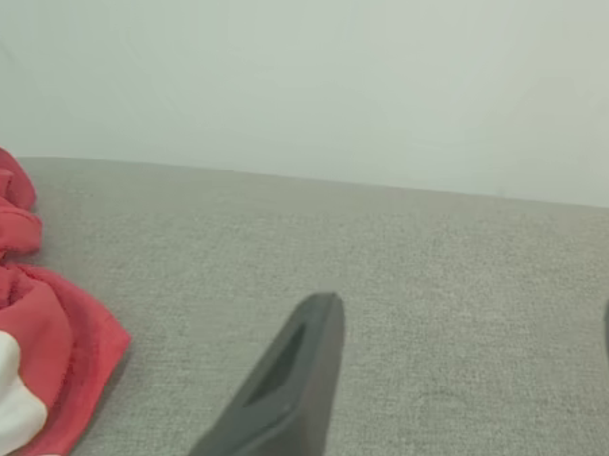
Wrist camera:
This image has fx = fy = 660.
From the viewpoint of this photo, point x=389, y=27 is 62.0 centimetres away.
Point x=359, y=84 and point x=3, y=176 sit about 34.7 centimetres from each other.
From the viewpoint of this photo, point x=359, y=84 is 64.5 centimetres away.
The front-to-back separation from point x=3, y=176 back to point x=251, y=108 is 27.6 centimetres.
Relative to the camera, point x=579, y=3 sits at a depth of 58.7 centimetres.
The z-distance from the camera to point x=50, y=451 is 24.3 centimetres.
The z-distance from the camera to point x=188, y=265 is 36.1 centimetres.
Taking depth into account, point x=389, y=27 and point x=188, y=265 are 35.7 centimetres apart.
